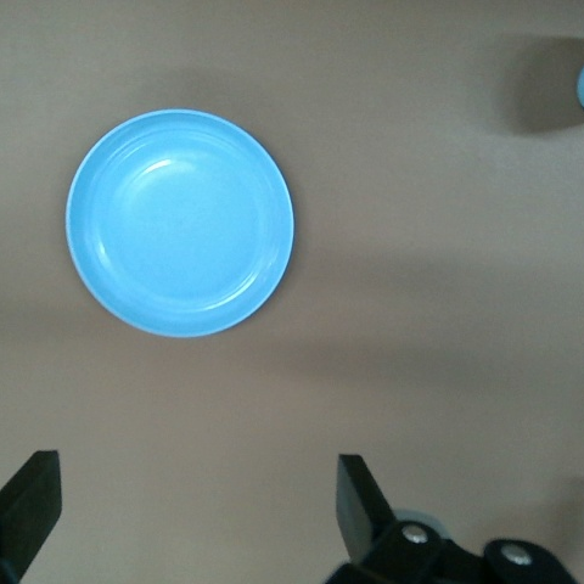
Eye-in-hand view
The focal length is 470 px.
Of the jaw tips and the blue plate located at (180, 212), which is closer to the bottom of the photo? the jaw tips
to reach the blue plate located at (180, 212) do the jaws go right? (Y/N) N
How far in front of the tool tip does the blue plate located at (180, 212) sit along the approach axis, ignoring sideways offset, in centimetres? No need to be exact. about 28 centimetres
